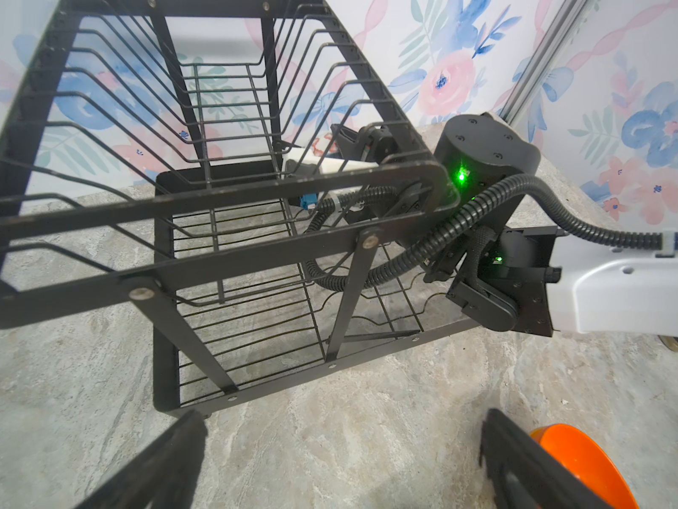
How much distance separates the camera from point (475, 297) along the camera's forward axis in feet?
0.788

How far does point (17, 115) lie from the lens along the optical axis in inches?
5.43

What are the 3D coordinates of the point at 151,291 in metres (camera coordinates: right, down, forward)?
(-0.080, 0.015, 0.122)

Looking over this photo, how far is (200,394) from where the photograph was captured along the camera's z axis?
0.305 metres

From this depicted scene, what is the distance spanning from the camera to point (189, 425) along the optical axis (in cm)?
8.4

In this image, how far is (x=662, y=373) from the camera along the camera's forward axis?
1.274ft

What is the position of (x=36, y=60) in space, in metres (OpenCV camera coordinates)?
(-0.166, -0.099, 0.161)

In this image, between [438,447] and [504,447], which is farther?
[438,447]

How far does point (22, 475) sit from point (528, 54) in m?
0.993

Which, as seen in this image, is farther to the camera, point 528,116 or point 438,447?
point 528,116

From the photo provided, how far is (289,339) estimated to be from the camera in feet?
1.138

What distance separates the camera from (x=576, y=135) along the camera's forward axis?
62.5 centimetres

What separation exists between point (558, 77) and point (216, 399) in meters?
0.854

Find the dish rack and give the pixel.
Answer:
(207,238)

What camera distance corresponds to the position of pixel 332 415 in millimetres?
310

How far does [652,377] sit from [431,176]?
0.494 m

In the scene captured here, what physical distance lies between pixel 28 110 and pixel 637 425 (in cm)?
62.5

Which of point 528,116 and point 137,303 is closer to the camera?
point 137,303
